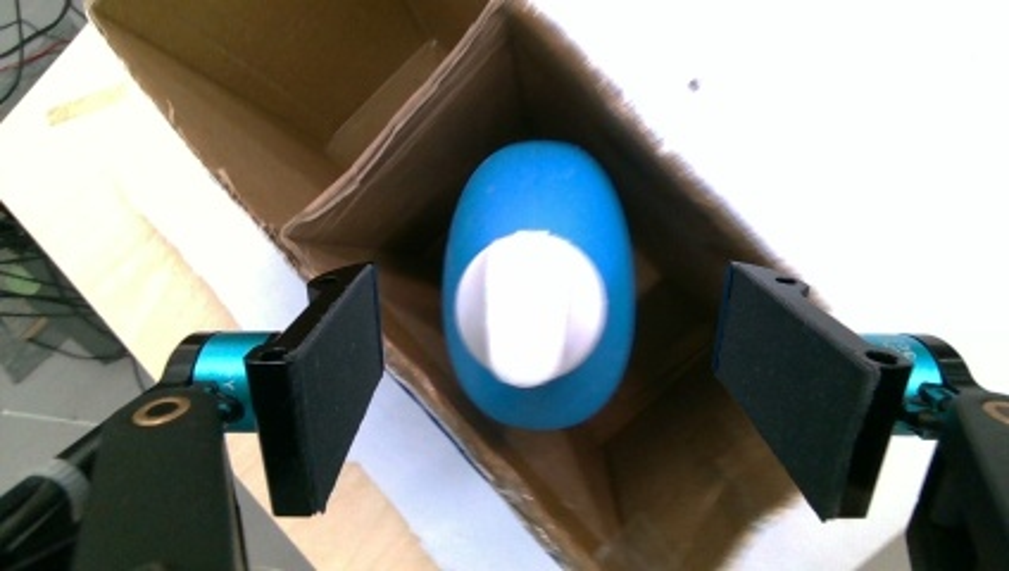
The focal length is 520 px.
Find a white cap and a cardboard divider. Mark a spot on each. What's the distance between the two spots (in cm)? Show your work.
White cap: at (531, 308), depth ≈ 10.2 cm
Cardboard divider: at (393, 179), depth ≈ 17.3 cm
Difference in the image plane ≈ 5.8 cm
Depth difference = 17.3 − 10.2 = 7.1 cm
Total distance = √(difference in the image plane² + depth difference²) = √(5.8² + 7.1²) = 9.2 cm
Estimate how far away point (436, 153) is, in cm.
18.4
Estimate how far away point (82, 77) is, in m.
0.366
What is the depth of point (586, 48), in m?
0.300
